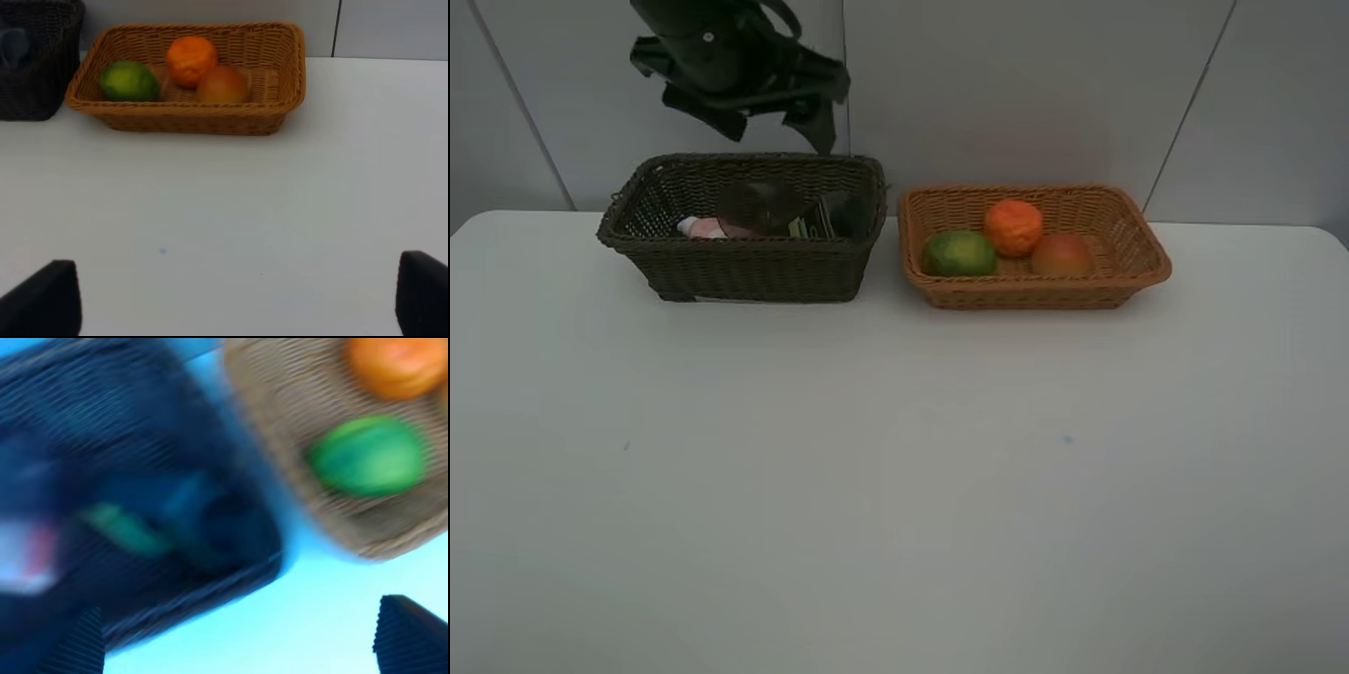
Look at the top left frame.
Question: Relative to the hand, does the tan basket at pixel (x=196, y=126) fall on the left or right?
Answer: Left, that's it.

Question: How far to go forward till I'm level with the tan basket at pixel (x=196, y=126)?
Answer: Approximately 433 millimeters.

